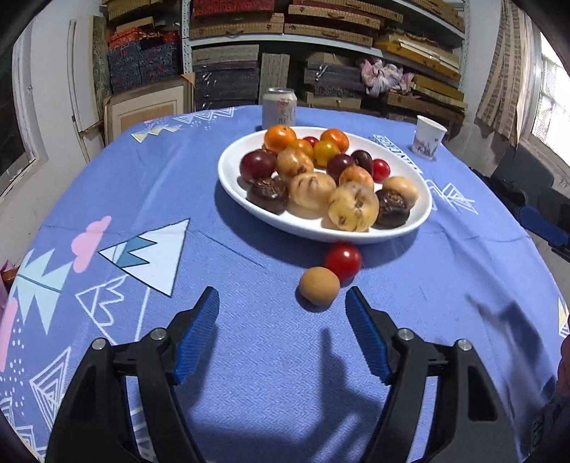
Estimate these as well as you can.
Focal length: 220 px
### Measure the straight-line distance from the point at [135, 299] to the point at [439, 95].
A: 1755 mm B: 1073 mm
A

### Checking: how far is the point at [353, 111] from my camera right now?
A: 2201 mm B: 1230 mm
B

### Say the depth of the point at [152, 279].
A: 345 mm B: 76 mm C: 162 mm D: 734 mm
C

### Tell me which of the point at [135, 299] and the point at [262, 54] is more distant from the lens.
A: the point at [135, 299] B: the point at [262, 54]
B

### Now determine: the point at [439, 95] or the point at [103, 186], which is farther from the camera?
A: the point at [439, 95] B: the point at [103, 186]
A

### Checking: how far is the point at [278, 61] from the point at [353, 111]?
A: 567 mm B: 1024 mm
A

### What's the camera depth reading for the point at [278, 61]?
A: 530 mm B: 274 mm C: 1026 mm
C

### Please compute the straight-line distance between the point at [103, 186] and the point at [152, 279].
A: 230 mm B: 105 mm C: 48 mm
A

